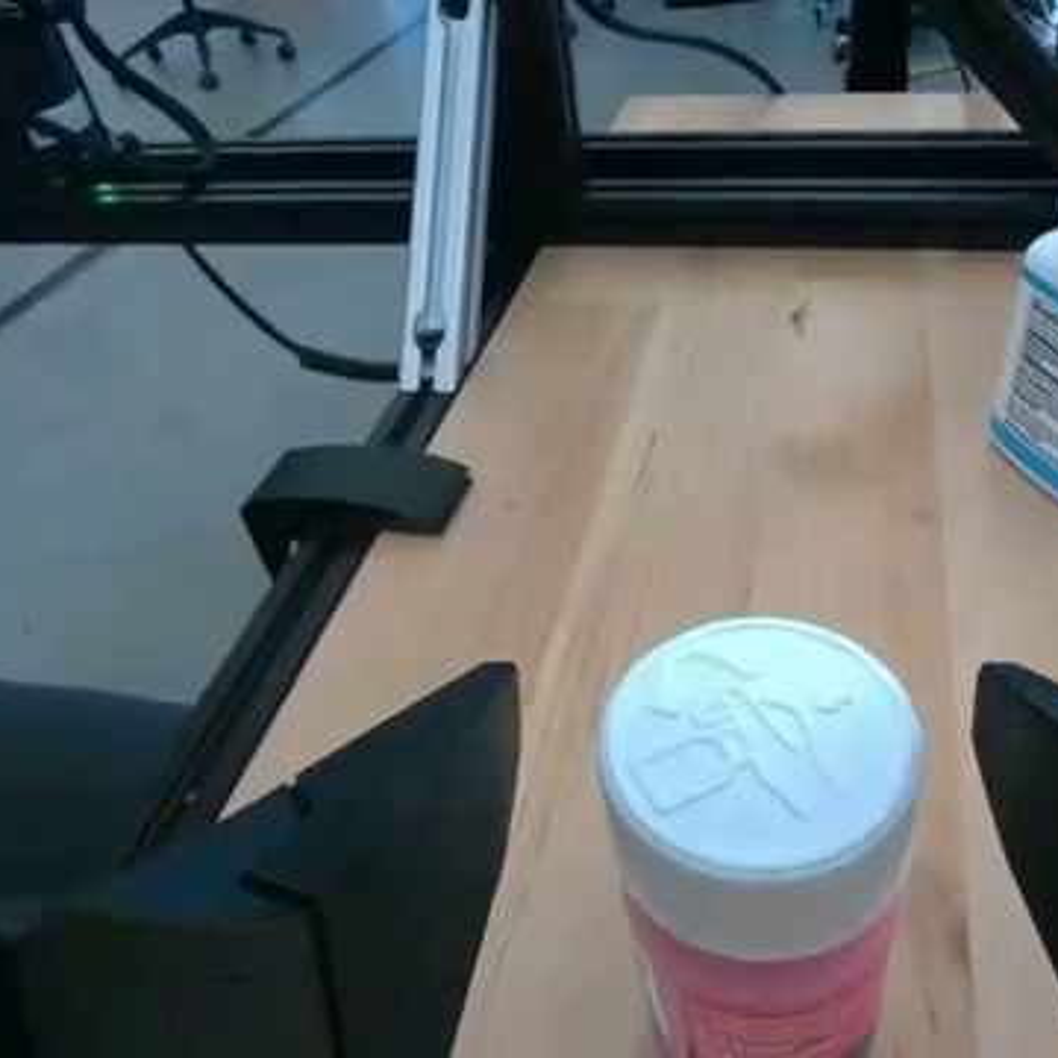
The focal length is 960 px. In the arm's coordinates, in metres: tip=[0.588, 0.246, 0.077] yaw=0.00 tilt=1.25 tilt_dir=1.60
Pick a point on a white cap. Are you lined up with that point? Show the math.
White cap: at (765, 733)
Going straight down, the gripper lands at: (760, 718)
Gap right in the picture: about 0.001 m
Gap up in the picture: about -0.002 m
Picture right, in the arm's axes = (cos(yaw), sin(yaw)) = (cos(0.00), sin(0.00)) = (1.000, 0.000)
Picture up, in the arm's axes = (-sin(yaw), cos(yaw)) = (0.000, 1.000)
Move = gap right * picture right + gap up * picture up = 0.001 * (1.000, 0.000) + (-0.002) * (0.000, 1.000) = (0.001, -0.002) m
Target = tip + move = (0.588, 0.246) + (0.001, -0.002) = (0.589, 0.244) m
Distance to move = sqrt(0.001^2 + (-0.002)^2) = 0.002 m
Lined up (within 0.02 m)? 0.002 < 0.02, so yes
